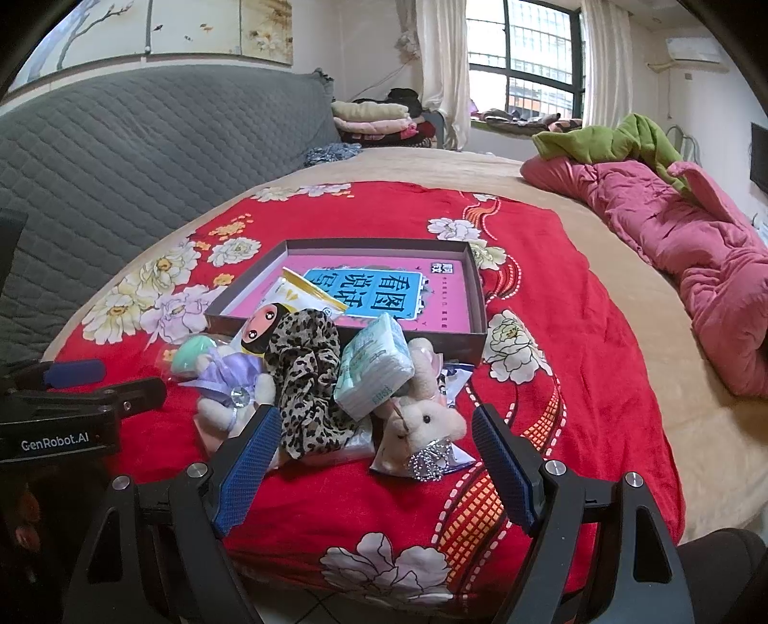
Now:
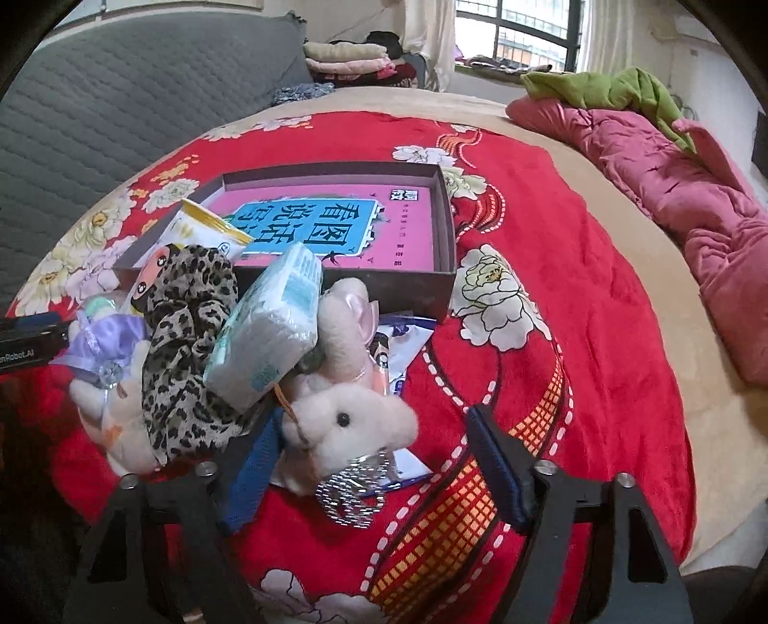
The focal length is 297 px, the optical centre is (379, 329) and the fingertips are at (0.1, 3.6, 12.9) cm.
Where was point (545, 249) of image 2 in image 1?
[551, 311]
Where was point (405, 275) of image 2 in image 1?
[451, 335]
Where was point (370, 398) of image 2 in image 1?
[440, 409]
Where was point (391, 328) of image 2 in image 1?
[446, 371]
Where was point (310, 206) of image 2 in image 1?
[369, 276]
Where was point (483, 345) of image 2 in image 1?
[505, 381]
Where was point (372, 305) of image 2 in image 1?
[439, 355]
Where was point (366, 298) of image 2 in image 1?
[432, 351]
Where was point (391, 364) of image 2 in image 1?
[447, 393]
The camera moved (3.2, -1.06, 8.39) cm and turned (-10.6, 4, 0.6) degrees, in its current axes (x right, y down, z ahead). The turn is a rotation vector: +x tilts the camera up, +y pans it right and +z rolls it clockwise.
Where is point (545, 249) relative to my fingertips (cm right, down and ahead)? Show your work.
Same point in image 1: (551, 311)
Lens distortion: too large to triangulate
Depth ~ 25.9 cm
Right of the camera ~ 16.9 cm
Down from the camera ~ -8.0 cm
From the fingertips = (right, down, depth) - fingertips = (16.9, -8.0, 25.9) - (0.1, 3.6, 12.9) = (16.8, -11.6, 13.0) cm
Is that point where the fingertips would close? no
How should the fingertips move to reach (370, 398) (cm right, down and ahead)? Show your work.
Same point in image 1: (440, 409)
Lens distortion: too large to triangulate
Depth ~ 10.9 cm
Right of the camera = (x - centre x) * depth / focal length = (370 - 379) * 10.9 / 297 = -0.3 cm
Down from the camera = (y - centre y) * depth / focal length = (398 - 329) * 10.9 / 297 = 2.5 cm
From the fingertips = (right, down, depth) - fingertips = (-0.3, 2.5, 10.9) - (0.1, 3.6, 12.9) = (-0.4, -1.1, -2.0) cm
Is that point where the fingertips would close? maybe
